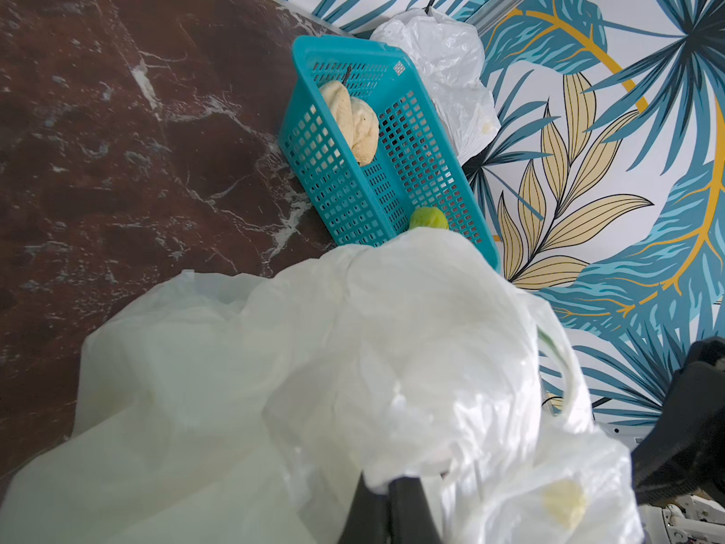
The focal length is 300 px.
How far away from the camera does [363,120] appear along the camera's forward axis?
38.7 centimetres

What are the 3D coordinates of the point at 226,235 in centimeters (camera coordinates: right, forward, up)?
(-12.6, 29.8, 3.3)

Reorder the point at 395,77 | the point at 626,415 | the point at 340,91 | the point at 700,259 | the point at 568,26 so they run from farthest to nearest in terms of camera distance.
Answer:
1. the point at 626,415
2. the point at 568,26
3. the point at 700,259
4. the point at 395,77
5. the point at 340,91

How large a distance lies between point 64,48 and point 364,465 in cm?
34.9

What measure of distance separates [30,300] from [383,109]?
0.451 metres

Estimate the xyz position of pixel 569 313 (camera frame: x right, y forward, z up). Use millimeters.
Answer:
(508, 705, -96)

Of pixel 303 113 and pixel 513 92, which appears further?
pixel 513 92

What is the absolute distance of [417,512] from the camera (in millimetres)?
64

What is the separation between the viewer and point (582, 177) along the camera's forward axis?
627 mm

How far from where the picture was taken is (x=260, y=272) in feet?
1.022

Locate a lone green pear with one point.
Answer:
(429, 219)

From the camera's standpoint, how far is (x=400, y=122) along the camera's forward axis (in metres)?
0.484

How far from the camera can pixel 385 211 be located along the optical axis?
19.16 inches

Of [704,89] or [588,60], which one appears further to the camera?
[588,60]

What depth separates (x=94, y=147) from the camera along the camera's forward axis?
0.246 meters

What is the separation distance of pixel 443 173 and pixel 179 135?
14.19 inches

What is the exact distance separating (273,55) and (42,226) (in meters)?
0.315

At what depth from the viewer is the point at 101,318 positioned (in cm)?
22.2
